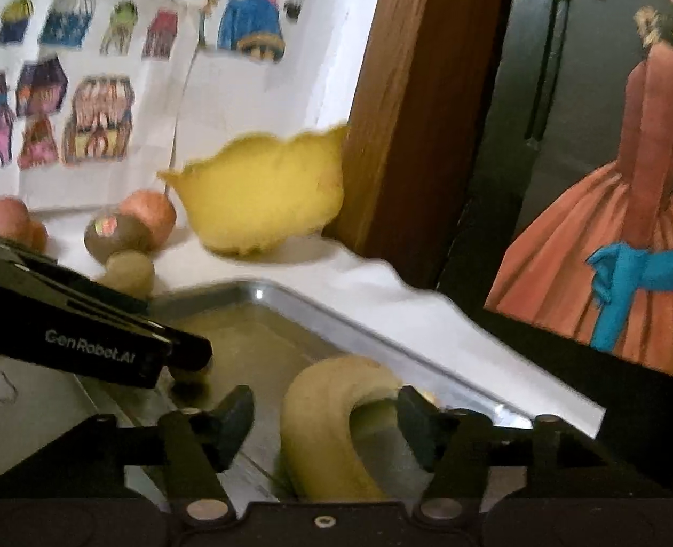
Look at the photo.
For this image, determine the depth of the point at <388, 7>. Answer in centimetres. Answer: 46.9 cm.
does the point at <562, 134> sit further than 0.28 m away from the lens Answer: Yes.
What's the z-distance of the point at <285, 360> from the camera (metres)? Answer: 0.277 m.
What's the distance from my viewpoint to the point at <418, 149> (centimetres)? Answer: 55.8 cm.
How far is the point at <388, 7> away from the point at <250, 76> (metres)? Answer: 0.218 m.
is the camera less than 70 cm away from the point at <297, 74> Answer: Yes.
